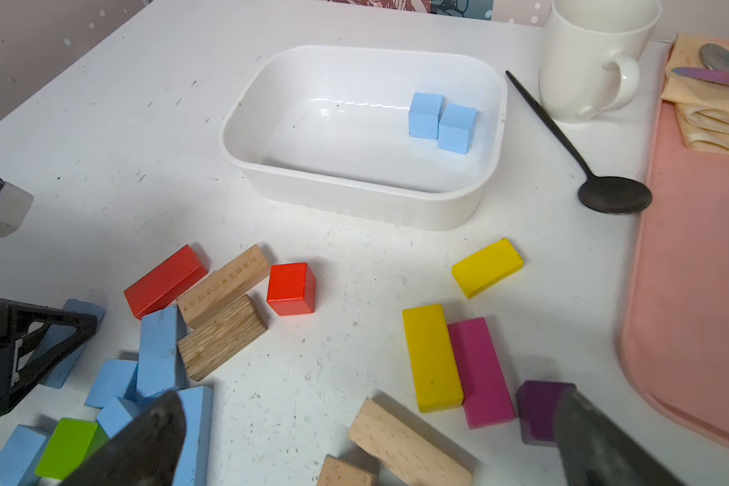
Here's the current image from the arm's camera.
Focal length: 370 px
1. The black spoon near (613, 195) is fixed in place; which horizontal direction should the blue cube near (426, 106) be shifted to reach it?
Right
2. The shallow white plastic tub near (320, 144) is where the black spoon near (613, 195) has to end up. Which way does it move, left or right?
Left
3. If the shallow white plastic tub near (320, 144) were slid to the pink bar near (489, 401), which way would it move in the image, down or up?
Down
4. Keeping the black spoon near (613, 195) where it is, which way must the pink bar near (489, 401) be moved to reach it, right or left?
Right
5. To end up at the blue cube near (426, 106), should the white ceramic mug near (606, 11) be nudged left or right?
Left
6. If someone dragged the blue cube near (426, 106) to the pink bar near (489, 401), would that drag bring the object closer to the camera or farther from it?
Closer
7. To get the shallow white plastic tub near (320, 144) over to the pink bar near (489, 401), would it have to move closer to the camera or farther from the camera?
Closer
